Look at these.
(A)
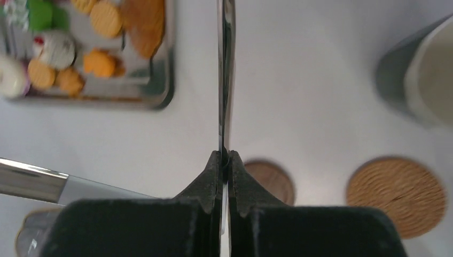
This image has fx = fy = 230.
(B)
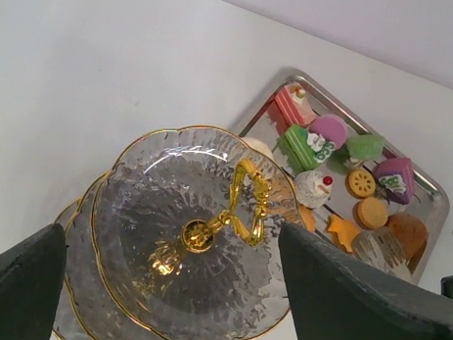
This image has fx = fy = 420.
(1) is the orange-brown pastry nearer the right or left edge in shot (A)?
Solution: left
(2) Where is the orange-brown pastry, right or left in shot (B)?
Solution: right
